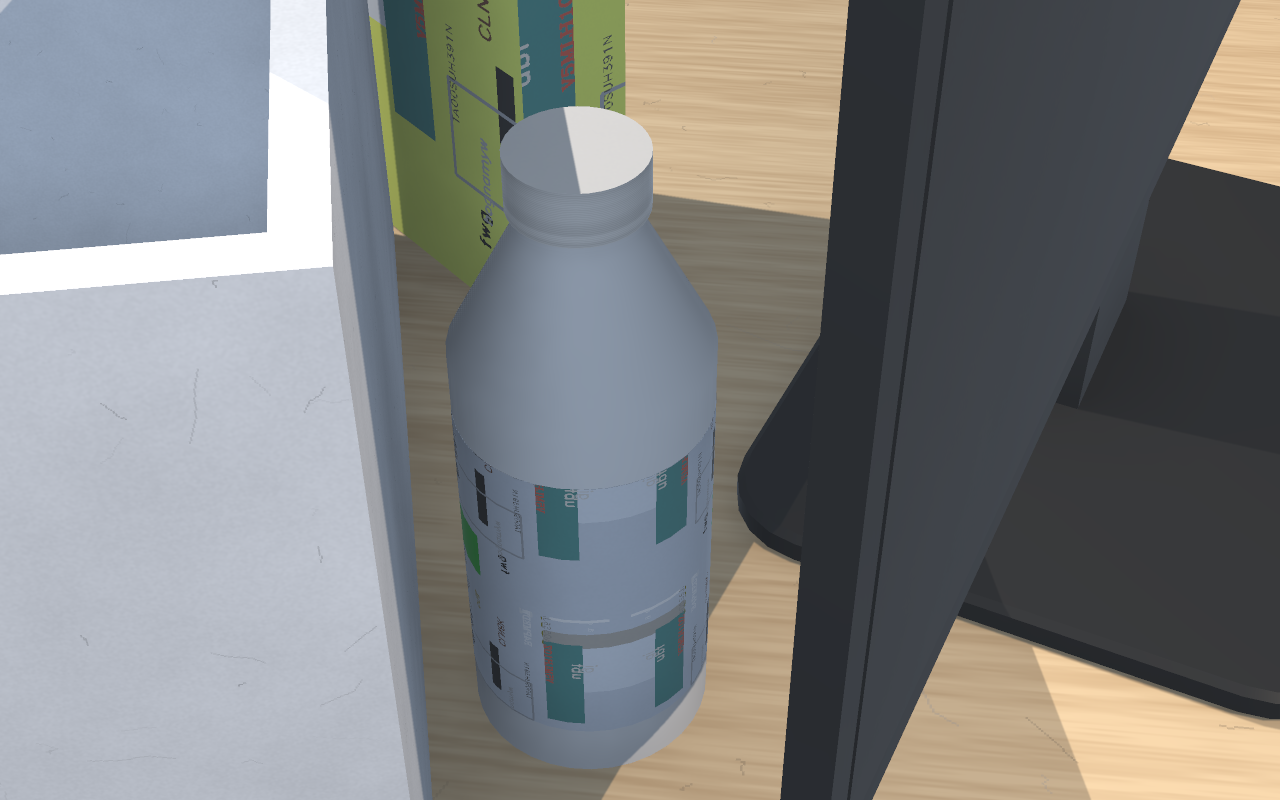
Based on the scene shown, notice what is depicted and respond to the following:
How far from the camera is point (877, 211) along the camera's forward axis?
7.96 inches

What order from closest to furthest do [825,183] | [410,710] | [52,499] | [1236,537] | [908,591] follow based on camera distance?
1. [52,499]
2. [908,591]
3. [410,710]
4. [1236,537]
5. [825,183]

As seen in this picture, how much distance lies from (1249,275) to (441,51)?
0.259 m

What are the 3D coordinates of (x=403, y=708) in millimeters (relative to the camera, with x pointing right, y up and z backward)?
(-42, -55, -323)

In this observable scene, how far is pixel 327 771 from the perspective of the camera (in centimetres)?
30.6

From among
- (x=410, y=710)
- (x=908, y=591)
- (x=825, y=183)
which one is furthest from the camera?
(x=825, y=183)

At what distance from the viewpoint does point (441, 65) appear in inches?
20.93

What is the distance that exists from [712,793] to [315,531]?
19.9cm

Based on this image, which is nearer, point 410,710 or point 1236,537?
point 410,710

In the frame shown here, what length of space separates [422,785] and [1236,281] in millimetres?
320

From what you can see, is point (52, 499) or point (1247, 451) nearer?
point (52, 499)

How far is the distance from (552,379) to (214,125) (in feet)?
0.769

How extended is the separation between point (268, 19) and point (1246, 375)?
0.305 meters

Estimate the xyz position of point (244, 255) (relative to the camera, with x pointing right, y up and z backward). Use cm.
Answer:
(-5.1, 1.9, -23.8)

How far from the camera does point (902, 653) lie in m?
0.293

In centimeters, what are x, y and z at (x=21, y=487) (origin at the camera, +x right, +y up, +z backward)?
(-8.6, -1.2, -25.4)

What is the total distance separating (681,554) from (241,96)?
0.758ft

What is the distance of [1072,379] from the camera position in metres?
0.520

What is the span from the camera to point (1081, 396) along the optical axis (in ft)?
1.723

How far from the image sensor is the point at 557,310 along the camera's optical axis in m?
0.363

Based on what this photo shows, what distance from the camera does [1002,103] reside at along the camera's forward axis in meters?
0.233

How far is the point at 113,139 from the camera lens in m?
0.555

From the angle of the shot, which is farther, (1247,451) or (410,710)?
(1247,451)
